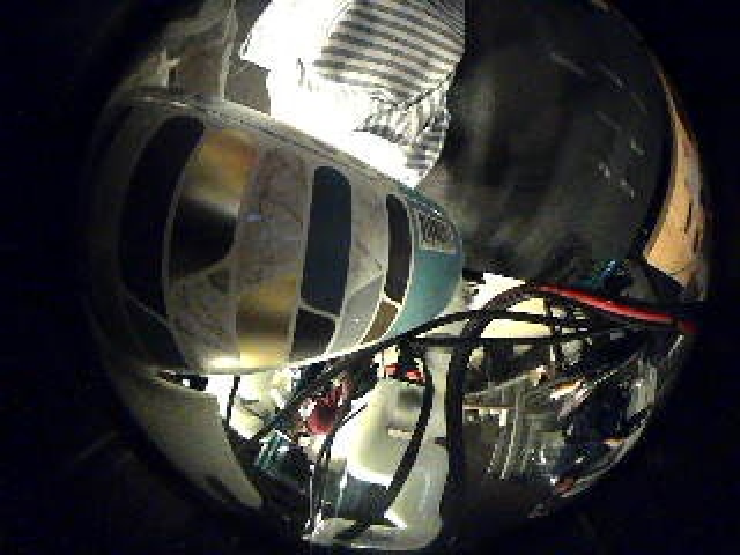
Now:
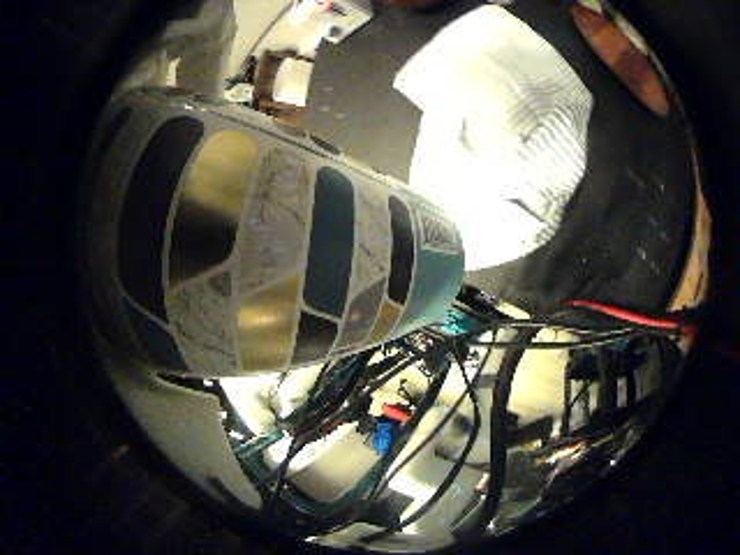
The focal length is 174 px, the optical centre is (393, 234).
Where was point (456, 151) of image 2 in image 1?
[299, 98]
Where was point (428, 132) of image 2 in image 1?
[275, 90]
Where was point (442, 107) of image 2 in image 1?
[281, 58]
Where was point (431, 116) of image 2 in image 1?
[274, 73]
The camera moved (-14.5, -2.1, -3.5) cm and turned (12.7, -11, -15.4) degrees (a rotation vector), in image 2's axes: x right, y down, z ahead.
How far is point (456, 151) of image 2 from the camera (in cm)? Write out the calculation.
Same point in image 1: (299, 98)
Lens distortion: too large to triangulate
Depth ≈ 26.3 cm
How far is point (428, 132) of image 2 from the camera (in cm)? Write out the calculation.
Same point in image 1: (275, 90)
Lens distortion: too large to triangulate
Depth ≈ 28.8 cm
